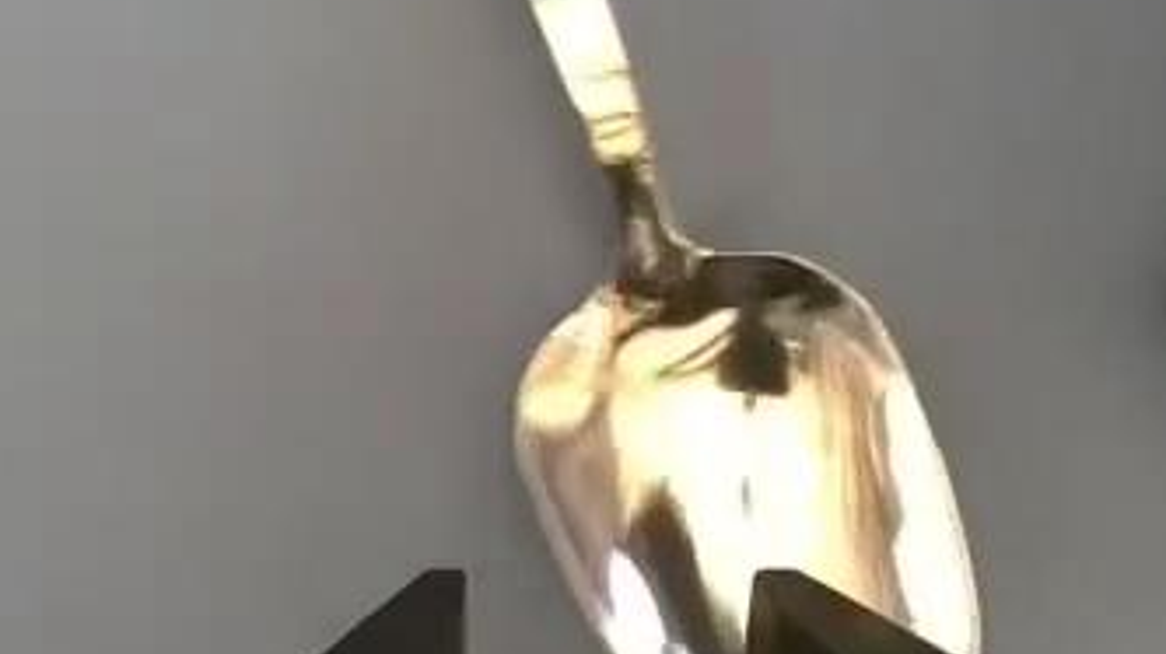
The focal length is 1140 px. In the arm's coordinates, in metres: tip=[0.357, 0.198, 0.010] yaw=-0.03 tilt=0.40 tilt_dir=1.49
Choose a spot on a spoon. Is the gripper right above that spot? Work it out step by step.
Spoon: pixel (726, 452)
Going straight down, the gripper lands at: (600, 608)
Gap right in the picture ~ 0.013 m
Gap up in the picture ~ 0.015 m
Picture right, in the arm's axes = (cos(yaw), sin(yaw)) = (cos(-0.03), sin(-0.03)) = (1.000, -0.030)
Picture up, in the arm's axes = (-sin(yaw), cos(yaw)) = (0.030, 1.000)
Move = gap right * picture right + gap up * picture up = 0.013 * (1.000, -0.030) + 0.015 * (0.030, 1.000) = (0.013, 0.015) m
Target = tip + move = (0.357, 0.198) + (0.013, 0.015) = (0.370, 0.213) m
Distance to move = sqrt(0.013**2 + 0.015**2) = 0.01985 m
Lined up (within 0.02 m)? 0.01985 < 0.02, so yes
